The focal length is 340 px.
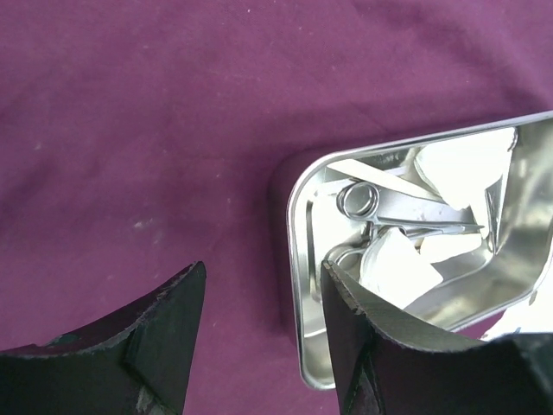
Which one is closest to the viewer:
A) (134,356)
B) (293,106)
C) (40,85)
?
(134,356)

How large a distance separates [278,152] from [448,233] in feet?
0.555

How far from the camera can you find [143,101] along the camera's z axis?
0.163m

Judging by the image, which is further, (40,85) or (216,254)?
(216,254)

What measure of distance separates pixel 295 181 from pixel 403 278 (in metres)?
0.133

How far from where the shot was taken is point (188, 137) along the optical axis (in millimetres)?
177

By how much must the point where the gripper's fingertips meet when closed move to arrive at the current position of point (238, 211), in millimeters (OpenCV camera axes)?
(-18, -24, 53)

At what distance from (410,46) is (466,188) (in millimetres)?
112

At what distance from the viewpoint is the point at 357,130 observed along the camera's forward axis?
217 mm

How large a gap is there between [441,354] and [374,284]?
0.200m

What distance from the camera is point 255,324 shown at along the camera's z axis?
0.763 feet

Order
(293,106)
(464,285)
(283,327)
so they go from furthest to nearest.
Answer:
(464,285)
(283,327)
(293,106)

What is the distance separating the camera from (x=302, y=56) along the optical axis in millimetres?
188

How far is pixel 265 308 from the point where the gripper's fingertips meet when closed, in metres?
0.094

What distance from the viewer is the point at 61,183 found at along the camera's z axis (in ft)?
0.525

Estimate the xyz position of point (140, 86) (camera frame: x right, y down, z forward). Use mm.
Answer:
(-68, -60, 161)

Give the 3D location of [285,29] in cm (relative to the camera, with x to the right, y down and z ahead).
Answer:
(0.2, -9.7, 18.0)

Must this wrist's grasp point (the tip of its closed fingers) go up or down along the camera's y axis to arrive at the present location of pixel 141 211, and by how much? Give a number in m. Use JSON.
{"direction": "up", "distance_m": 0.024}

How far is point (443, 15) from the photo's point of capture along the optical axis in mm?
216

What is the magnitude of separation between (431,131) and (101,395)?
24.8cm

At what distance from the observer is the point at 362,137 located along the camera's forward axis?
220mm

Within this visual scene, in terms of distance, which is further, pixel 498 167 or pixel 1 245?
pixel 498 167

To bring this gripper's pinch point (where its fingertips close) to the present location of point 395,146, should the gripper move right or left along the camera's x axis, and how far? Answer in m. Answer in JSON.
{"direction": "right", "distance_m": 0.069}

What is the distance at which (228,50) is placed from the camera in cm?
17.2

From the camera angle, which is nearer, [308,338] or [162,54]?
[162,54]

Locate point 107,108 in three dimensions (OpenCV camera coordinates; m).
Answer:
(-0.083, -0.048, 0.158)

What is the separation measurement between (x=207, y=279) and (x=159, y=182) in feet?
0.220
